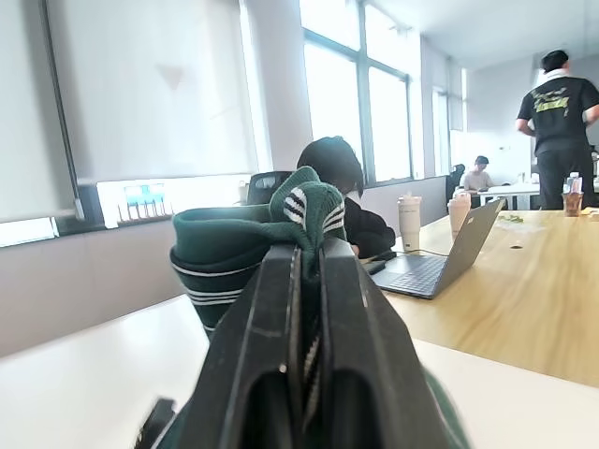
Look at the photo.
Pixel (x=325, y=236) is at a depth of 9.2 cm.
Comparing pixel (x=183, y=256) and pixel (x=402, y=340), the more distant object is pixel (x=183, y=256).
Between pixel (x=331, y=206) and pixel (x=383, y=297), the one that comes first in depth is pixel (x=383, y=297).
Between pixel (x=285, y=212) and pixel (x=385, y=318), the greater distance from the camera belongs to pixel (x=285, y=212).
